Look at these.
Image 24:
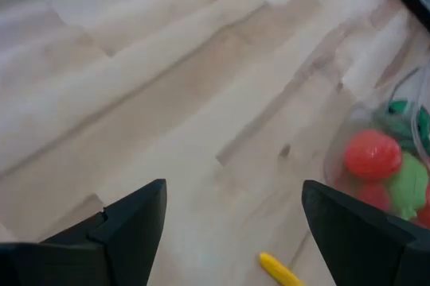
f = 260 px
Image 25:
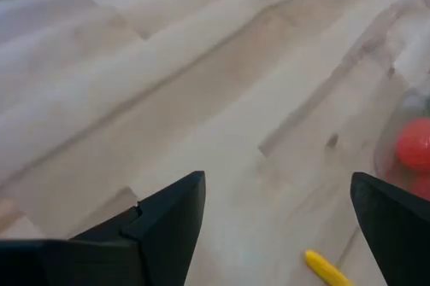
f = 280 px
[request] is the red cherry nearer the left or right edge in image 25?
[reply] right
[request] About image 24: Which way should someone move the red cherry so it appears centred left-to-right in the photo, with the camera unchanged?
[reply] left
